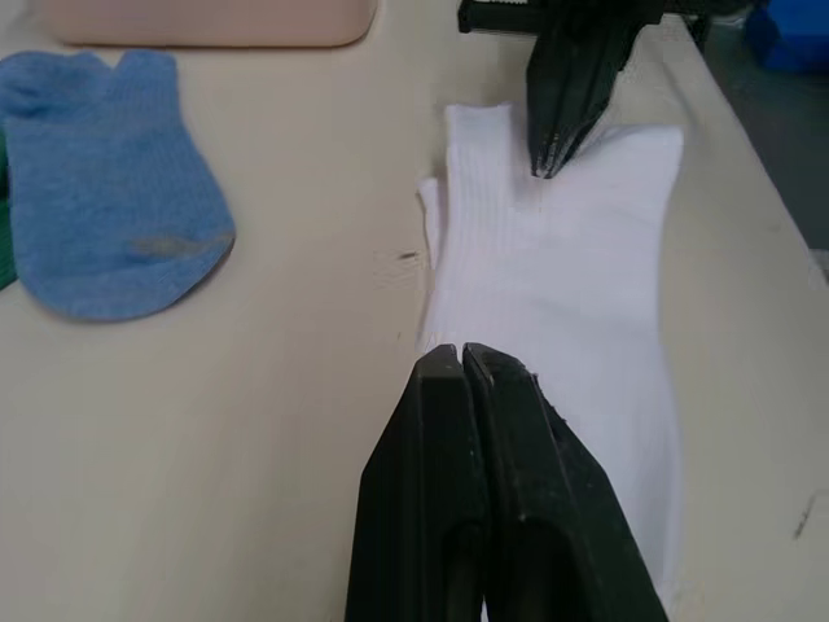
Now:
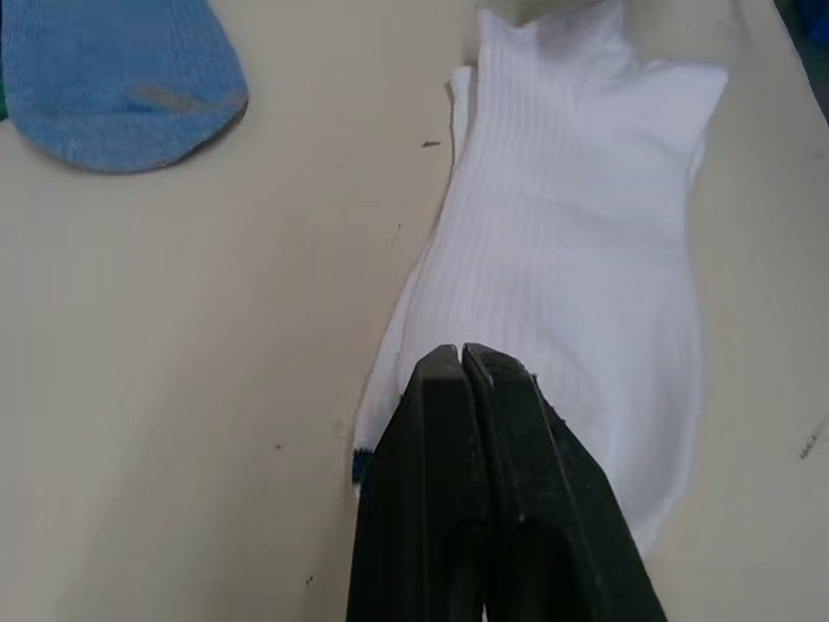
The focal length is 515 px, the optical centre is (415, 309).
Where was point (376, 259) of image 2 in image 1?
[366, 379]
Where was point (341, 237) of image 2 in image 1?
[332, 360]
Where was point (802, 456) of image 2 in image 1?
[795, 535]
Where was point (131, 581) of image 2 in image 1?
out of view
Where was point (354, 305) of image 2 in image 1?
[350, 428]
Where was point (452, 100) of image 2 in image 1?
[424, 210]
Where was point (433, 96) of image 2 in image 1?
[405, 208]
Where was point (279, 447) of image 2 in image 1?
[291, 585]
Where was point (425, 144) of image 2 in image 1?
[402, 256]
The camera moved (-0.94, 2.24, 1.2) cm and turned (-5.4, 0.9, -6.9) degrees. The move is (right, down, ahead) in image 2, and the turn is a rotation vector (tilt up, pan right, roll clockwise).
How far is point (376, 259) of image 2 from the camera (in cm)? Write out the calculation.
In image 1: (366, 379)
Lens distortion: small
Without the rotation = (366, 379) rotated by (5.4, -0.9, 6.9) degrees = (353, 323)
Shift in y = 323 - 259 = 64 px
Pixels from centre = 323 - 309 = 14 px
Depth = (focal length · move down - pixels from centre · move ahead) / shift = (515 · 2.24 - 14 · 1.2) / 64 = (1153.6 - 16.8) / 64 = 1136.8 / 64 = 17.8 cm
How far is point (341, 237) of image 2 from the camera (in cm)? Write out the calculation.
In image 1: (332, 360)
Lens distortion: small
Without the rotation = (332, 360) rotated by (5.4, -0.9, 6.9) degrees = (321, 301)
Shift in y = 301 - 237 = 64 px
Pixels from centre = 301 - 309 = -8 px
Depth = (focal length · move down - pixels from centre · move ahead) / shift = (515 · 2.24 - (-8) · 1.2) / 64 = (1153.6 - (-9.6)) / 64 = 1163.2 / 64 = 18.2 cm
